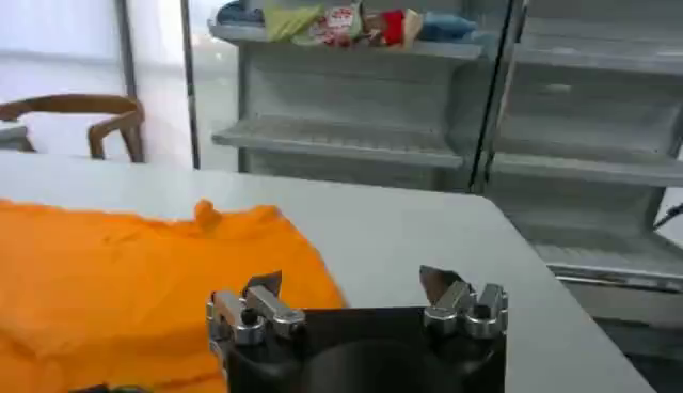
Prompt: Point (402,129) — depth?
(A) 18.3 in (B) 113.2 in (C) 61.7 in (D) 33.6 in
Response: C

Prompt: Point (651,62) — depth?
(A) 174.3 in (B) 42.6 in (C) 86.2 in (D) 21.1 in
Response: B

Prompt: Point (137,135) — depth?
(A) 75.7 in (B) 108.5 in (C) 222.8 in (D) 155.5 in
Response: A

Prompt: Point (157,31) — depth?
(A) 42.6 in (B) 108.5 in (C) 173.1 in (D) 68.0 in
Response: D

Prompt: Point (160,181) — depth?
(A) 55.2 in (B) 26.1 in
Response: B

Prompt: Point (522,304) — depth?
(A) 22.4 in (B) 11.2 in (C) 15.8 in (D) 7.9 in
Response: C

